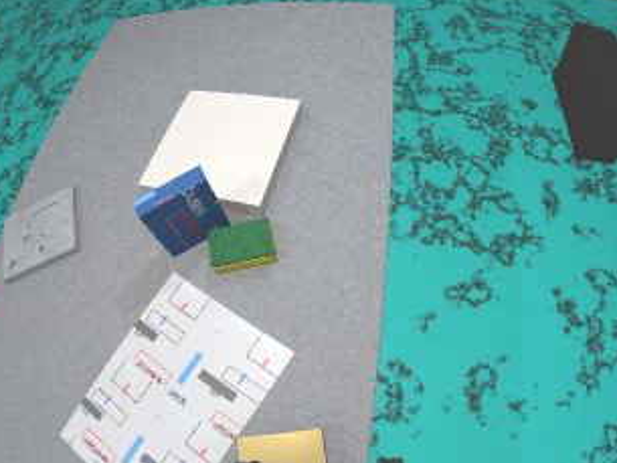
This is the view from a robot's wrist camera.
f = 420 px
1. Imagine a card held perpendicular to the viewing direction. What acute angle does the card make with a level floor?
approximately 28 degrees
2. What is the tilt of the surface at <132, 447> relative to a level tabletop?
approximately 0 degrees
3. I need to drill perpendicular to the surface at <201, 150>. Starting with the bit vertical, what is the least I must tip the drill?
approximately 0 degrees
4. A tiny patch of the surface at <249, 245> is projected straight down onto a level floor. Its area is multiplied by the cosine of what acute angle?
approximately 1 degree
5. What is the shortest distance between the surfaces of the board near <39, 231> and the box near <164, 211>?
approximately 0.160 m
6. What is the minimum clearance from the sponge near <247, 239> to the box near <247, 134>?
approximately 0.019 m
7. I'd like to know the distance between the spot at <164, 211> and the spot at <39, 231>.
approximately 0.307 m
